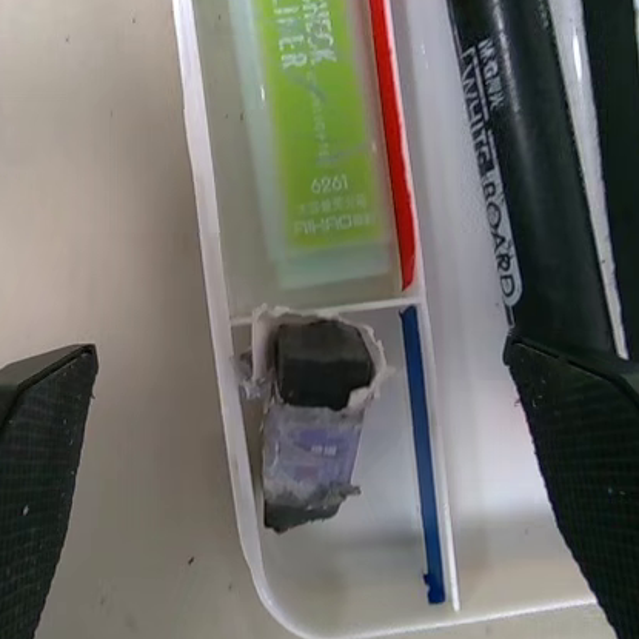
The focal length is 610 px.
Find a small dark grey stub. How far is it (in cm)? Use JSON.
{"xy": [311, 399], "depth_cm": 10.2}
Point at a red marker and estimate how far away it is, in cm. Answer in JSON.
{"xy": [533, 168], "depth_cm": 11.4}
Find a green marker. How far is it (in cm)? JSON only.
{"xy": [308, 90], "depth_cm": 11.1}
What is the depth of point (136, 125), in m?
0.13
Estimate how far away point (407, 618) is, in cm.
11.5
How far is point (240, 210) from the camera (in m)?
0.12
